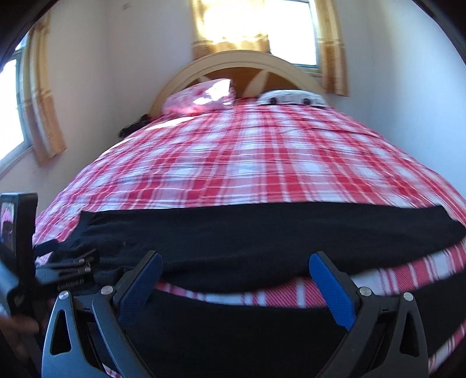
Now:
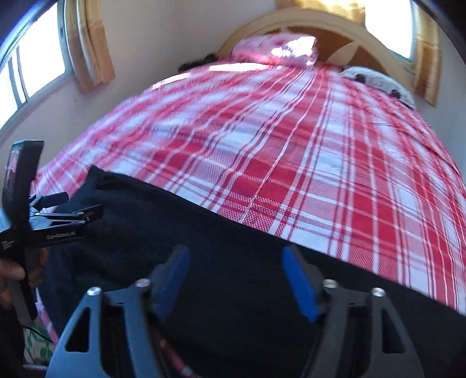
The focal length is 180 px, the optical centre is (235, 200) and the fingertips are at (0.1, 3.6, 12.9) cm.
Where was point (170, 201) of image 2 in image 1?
[150, 213]
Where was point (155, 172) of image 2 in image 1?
[133, 204]
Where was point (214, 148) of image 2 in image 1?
[169, 181]
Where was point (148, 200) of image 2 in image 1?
[133, 219]
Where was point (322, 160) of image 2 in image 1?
[241, 168]
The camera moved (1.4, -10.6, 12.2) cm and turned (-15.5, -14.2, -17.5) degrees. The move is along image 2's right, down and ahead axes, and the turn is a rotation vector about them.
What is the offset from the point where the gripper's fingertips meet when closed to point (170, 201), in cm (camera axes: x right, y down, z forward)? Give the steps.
Same point in image 1: (150, 213)
Lens distortion: small
Corrected for the turn = (150, 213) rotated by (15.5, 14.2, 17.5) degrees = (205, 147)
Shift in y = 147 - 201 = -54 px
Pixels from centre = 147 - 200 = -53 px
Depth = (focal length × move down - pixels from centre × move ahead) / shift = (180 × (-10.6) - (-53) × 12.2) / (-54) = (-1908 - (-646.6)) / (-54) = -1261.4 / (-54) = 23.4 cm
Right of the camera ≈ -8.9 cm
Down from the camera ≈ 0.2 cm
Offset = (right, down, depth) - fingertips = (-8.9, 0.2, 23.4) - (0.1, 3.6, 12.9) = (-9.0, -3.4, 10.5) cm
Is that point where the fingertips would close? no
